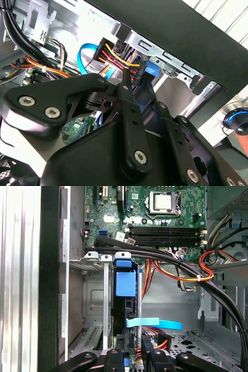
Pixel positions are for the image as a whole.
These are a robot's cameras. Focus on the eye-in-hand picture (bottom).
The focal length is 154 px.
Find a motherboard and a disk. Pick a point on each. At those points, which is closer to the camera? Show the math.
Motherboard: at (155, 209), depth ≈ 30.8 cm
Disk: at (125, 284), depth ≈ 16.7 cm
Depths: 16.7 < 30.8
Answer: disk
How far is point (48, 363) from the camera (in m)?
0.149
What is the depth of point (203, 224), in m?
0.312
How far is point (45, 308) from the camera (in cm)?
14.9
